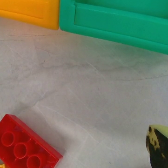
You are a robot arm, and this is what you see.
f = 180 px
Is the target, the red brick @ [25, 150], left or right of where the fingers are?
left

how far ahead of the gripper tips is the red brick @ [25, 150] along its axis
44 millimeters

